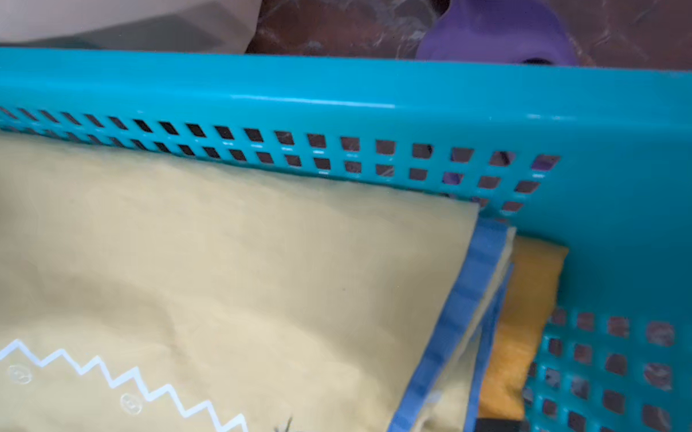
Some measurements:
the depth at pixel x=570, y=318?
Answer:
Close to 154 mm.
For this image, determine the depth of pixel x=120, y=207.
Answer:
Depth: 143 mm.
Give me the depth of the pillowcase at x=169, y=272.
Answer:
Depth: 143 mm.
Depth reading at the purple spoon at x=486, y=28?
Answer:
It's 202 mm away.
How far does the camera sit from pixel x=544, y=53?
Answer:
Roughly 196 mm.
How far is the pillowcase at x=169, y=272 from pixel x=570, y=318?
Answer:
roughly 153 mm
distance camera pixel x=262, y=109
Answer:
108 mm.
